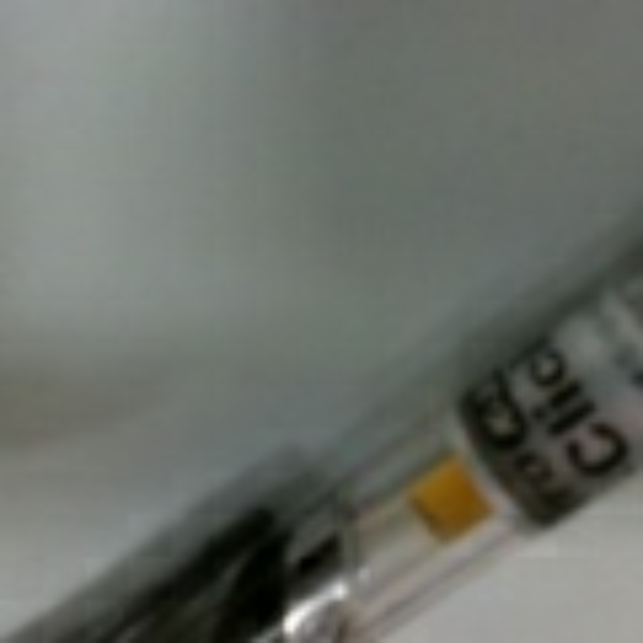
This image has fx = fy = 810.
the pen near (404,527) depth estimate (inches) ... 2.5
Euclidean distance the pen near (404,527) to point (340,334) (inches) ... 0.6
point (131,490) observed depth (inches) ... 2.8
